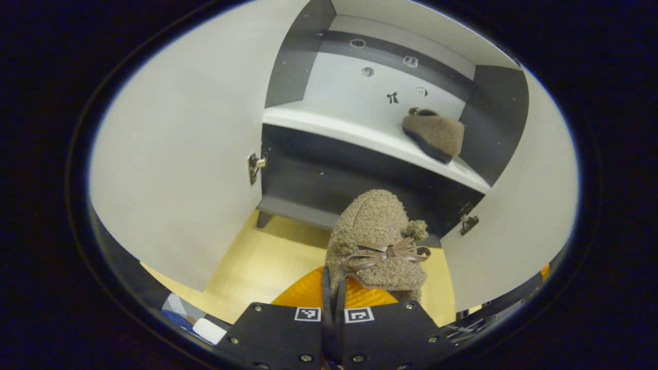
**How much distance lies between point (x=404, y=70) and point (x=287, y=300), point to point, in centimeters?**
about 52.8 cm

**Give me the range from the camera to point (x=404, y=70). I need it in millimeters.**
about 295 mm

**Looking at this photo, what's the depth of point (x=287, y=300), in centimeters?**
about 6.8 cm

